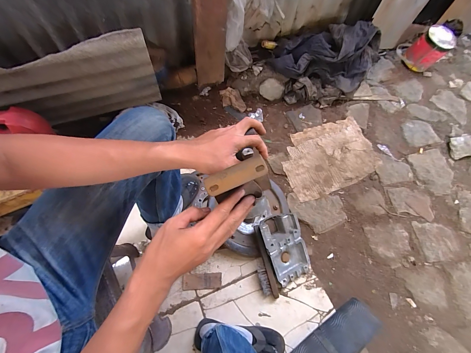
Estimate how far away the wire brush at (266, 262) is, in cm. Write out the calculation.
Edge pixels: (256, 225), (277, 298)
True span across the view ≈ 25.7 cm
Span in the image = sqrt((277 - 256)^2 + (298 - 225)^2) = 76 px
Focal length ≈ 230 px
Depth = focal length * true span / span in the image = 230 * 25.7 / 76 = 77.8 cm
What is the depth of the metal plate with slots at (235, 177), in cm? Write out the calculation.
Edge pixels: (205, 188), (265, 162)
True span across the view ≈ 8.3 cm
Span in the image = sqrt((265 - 205)^2 + (188 - 162)^2) = 65 px
Depth = focal length * true span / span in the image = 230 * 8.3 / 65 = 29.4 cm
